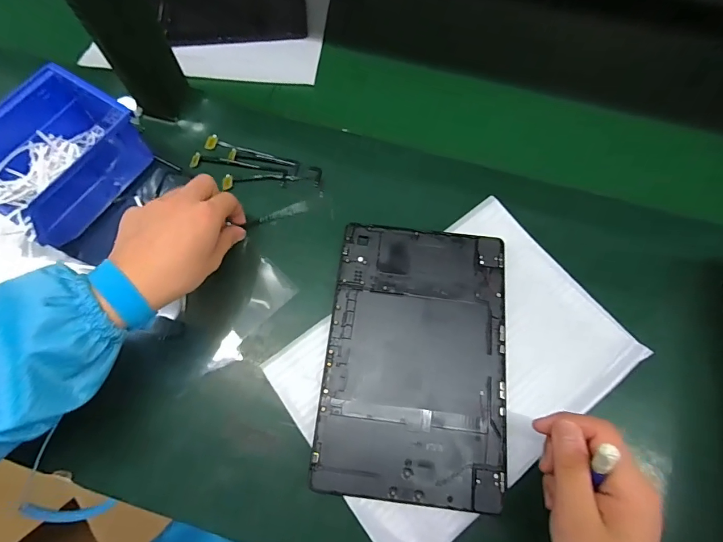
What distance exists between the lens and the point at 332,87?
464 mm

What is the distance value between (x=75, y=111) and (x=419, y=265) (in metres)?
0.382

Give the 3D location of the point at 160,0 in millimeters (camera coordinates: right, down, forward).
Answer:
(-257, -344, 507)

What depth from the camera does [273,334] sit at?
36.1cm

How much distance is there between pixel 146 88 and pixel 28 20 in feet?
1.344

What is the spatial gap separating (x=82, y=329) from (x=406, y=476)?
0.259 metres

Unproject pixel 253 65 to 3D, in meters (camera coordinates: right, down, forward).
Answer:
(-0.128, -0.244, 0.471)

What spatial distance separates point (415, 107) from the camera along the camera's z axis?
44.8 centimetres

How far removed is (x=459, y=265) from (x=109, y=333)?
293 mm

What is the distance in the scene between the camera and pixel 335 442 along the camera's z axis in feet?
1.079

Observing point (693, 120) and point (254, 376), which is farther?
point (693, 120)

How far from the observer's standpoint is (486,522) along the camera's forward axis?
30.6 centimetres

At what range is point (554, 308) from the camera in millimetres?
364

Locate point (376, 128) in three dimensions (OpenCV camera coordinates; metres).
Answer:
(0.017, -0.161, 0.450)

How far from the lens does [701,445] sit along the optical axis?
34.4cm

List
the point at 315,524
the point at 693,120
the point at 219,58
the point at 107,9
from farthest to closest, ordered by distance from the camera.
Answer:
the point at 693,120, the point at 219,58, the point at 107,9, the point at 315,524

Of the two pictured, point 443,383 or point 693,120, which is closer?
point 443,383

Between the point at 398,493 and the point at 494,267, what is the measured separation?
214 mm

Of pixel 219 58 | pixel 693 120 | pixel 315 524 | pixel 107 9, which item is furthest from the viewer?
pixel 693 120

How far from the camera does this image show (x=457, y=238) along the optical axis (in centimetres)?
39.3

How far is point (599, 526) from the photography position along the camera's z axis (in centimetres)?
23.5

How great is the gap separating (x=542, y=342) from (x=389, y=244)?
6.48 inches

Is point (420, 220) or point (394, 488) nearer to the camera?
point (394, 488)
